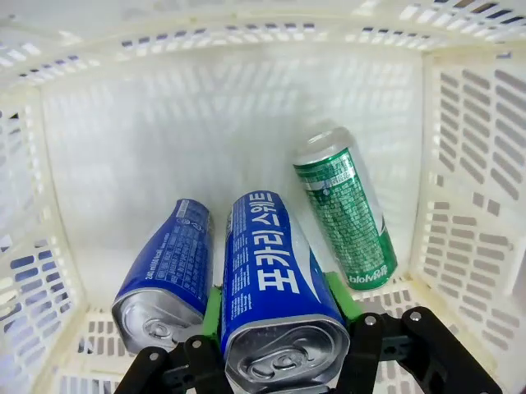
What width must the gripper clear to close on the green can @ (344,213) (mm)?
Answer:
My estimate is 50 mm.
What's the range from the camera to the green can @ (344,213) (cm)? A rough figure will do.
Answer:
22 cm from the camera.
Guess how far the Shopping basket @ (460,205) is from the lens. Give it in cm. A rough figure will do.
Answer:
I'd say 21 cm.
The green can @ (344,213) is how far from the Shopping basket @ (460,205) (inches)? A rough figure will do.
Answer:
About 4 in.
